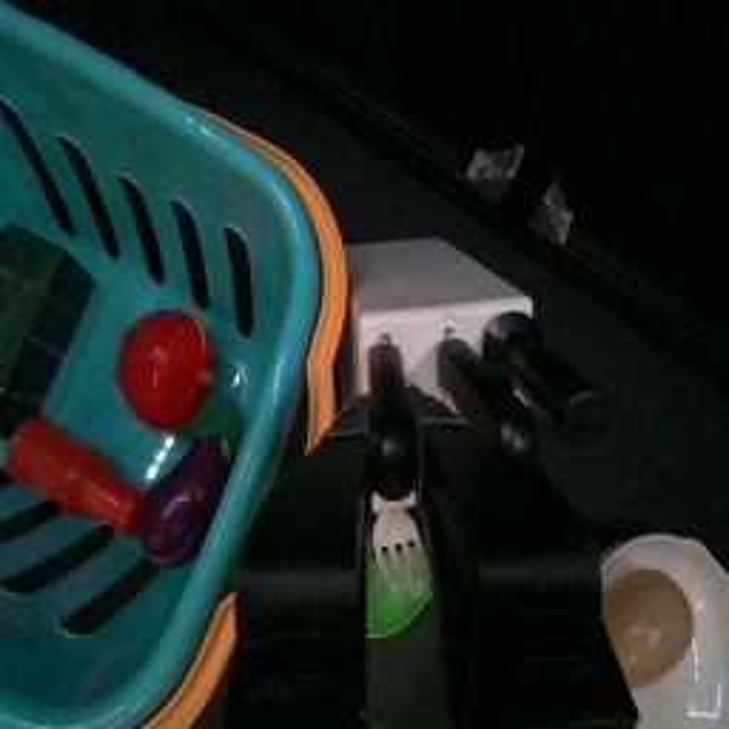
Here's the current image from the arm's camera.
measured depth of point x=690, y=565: 12.7 in.
